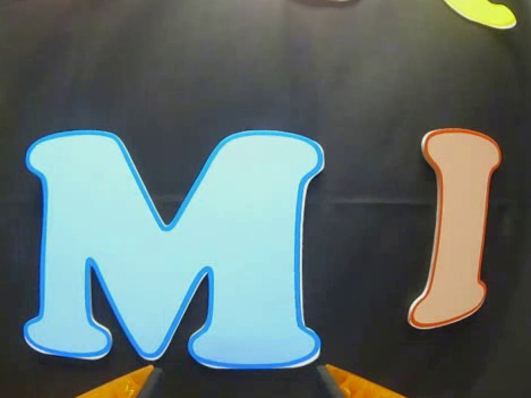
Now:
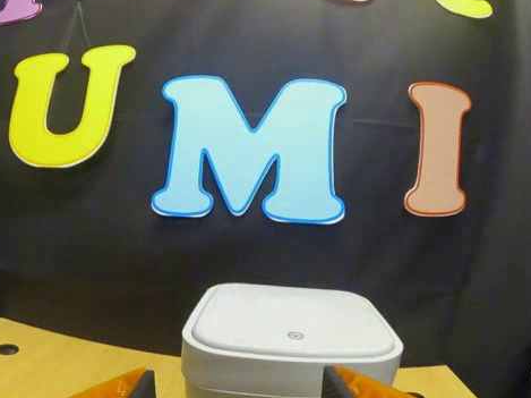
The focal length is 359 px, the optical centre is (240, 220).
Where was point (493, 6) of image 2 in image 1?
[513, 13]
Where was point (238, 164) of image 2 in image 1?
[145, 283]
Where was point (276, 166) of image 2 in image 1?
[208, 286]
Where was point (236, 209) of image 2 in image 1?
[147, 351]
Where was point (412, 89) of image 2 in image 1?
[427, 140]
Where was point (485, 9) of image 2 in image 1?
[506, 17]
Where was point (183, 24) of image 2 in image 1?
[71, 45]
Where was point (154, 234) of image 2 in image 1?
[39, 373]
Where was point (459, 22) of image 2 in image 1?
[477, 33]
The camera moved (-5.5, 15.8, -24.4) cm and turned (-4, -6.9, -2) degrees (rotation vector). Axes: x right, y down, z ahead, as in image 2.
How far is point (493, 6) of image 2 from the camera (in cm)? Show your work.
Match in image 1: (513, 13)
Lens distortion: too large to triangulate
Estimated depth: about 57.2 cm
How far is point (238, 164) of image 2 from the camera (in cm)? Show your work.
Match in image 1: (145, 283)
Lens distortion: too large to triangulate
Estimated depth: about 62.3 cm
